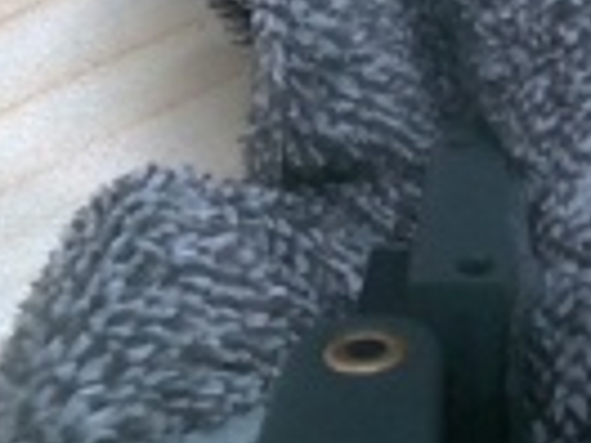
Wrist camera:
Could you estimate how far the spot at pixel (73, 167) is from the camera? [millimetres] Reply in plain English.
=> The estimated depth of the spot at pixel (73, 167) from the camera is 124 mm.
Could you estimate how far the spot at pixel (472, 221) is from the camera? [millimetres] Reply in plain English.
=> The estimated depth of the spot at pixel (472, 221) from the camera is 72 mm.
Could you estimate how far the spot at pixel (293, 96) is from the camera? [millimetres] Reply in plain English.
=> The estimated depth of the spot at pixel (293, 96) from the camera is 88 mm.
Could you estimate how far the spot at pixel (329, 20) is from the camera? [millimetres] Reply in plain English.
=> The estimated depth of the spot at pixel (329, 20) from the camera is 85 mm.
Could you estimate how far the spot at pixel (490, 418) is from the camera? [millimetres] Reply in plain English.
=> The estimated depth of the spot at pixel (490, 418) from the camera is 68 mm.
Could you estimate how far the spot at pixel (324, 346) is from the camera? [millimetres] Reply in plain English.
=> The estimated depth of the spot at pixel (324, 346) from the camera is 65 mm.
